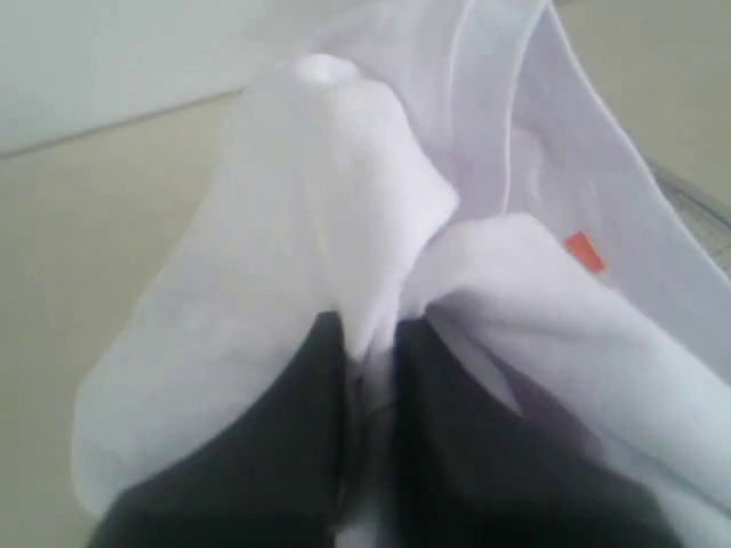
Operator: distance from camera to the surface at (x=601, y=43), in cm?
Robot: Around 28.9 cm.
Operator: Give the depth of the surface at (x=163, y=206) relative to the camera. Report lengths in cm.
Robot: 34.0 cm.
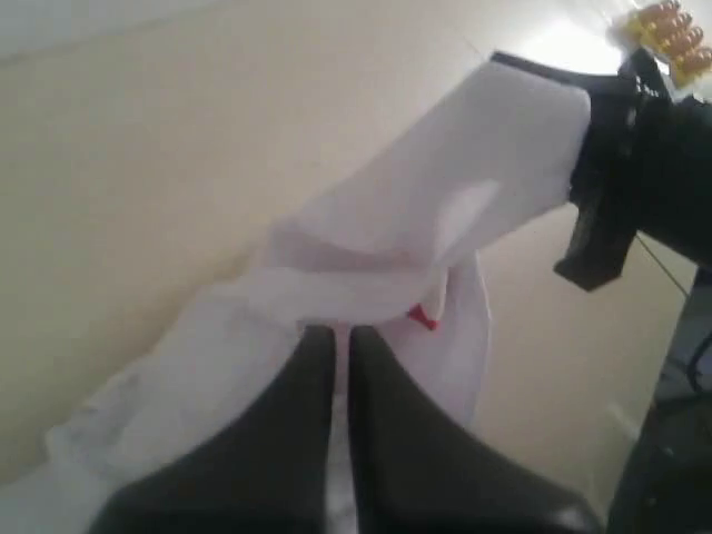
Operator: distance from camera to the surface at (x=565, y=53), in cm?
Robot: Around 96.5 cm.
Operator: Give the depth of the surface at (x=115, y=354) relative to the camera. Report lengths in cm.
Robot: 40.0 cm.
